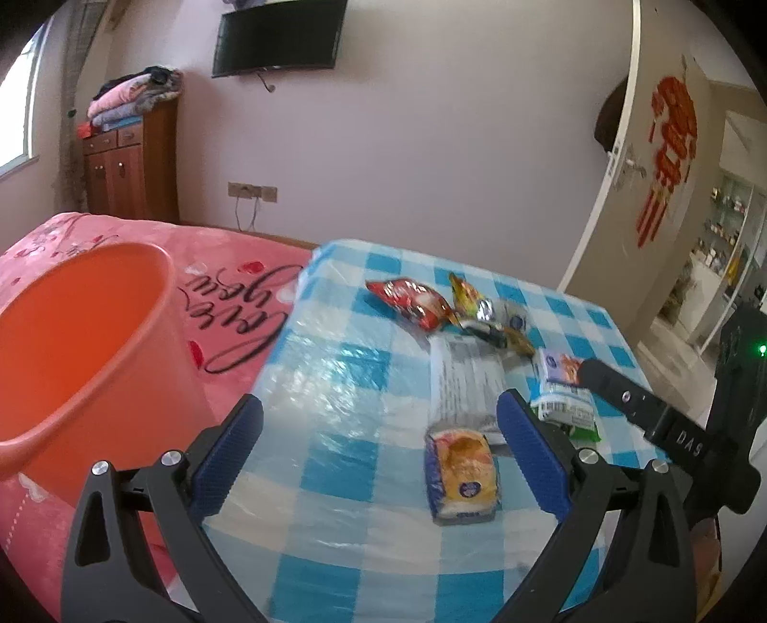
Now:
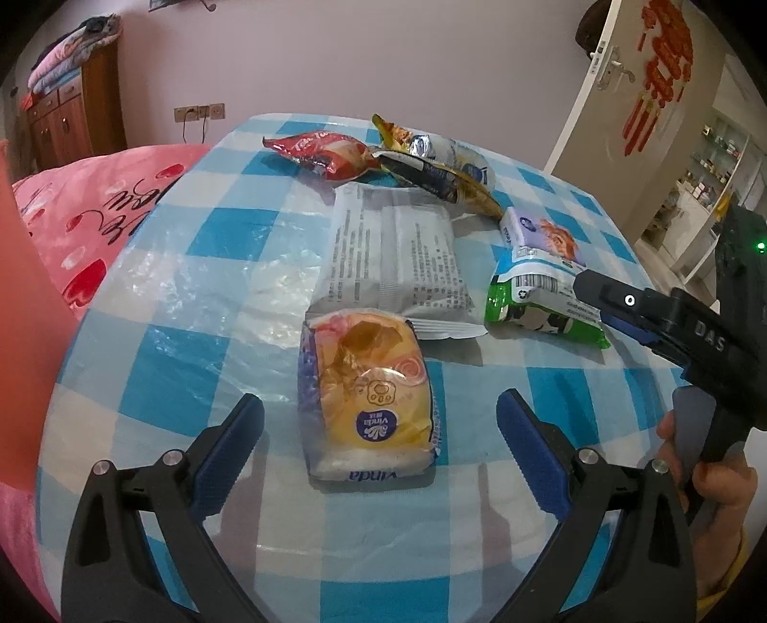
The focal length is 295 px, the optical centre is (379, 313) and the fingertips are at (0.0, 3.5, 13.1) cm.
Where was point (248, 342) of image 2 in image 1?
[389, 445]
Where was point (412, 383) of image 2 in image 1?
[488, 467]
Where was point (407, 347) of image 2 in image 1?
[484, 449]
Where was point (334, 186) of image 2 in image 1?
[427, 335]
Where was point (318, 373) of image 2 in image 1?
[439, 464]
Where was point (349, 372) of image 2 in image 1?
[454, 463]
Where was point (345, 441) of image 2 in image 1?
[454, 498]
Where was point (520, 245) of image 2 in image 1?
[545, 380]
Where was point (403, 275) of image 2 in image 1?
[480, 407]
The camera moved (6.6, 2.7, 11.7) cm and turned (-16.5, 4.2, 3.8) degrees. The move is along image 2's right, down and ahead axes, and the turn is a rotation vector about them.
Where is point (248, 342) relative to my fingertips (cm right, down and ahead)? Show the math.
Same point in image 1: (389, 445)
Lens distortion: too large to triangulate
Depth by eye ≈ 14.3 cm
Right of the camera ≈ -6.8 cm
Down from the camera ≈ 1.6 cm
From the fingertips = (right, down, depth) - fingertips = (-6.8, 1.6, 14.3) - (0.0, 3.5, 13.1) = (-6.8, -1.9, 1.2) cm
Is that point where the fingertips would close? no
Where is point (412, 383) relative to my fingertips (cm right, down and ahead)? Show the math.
Same point in image 1: (488, 467)
Lens distortion: too large to triangulate
Depth by eye ≈ 12.7 cm
Right of the camera = (x - centre x) × depth / focal length = (412 - 379) × 12.7 / 295 = 1.4 cm
Down from the camera = (y - centre y) × depth / focal length = (383 - 313) × 12.7 / 295 = 3.0 cm
From the fingertips = (right, down, depth) - fingertips = (1.4, 3.0, 12.7) - (0.0, 3.5, 13.1) = (1.4, -0.5, -0.4) cm
Is that point where the fingertips would close? yes
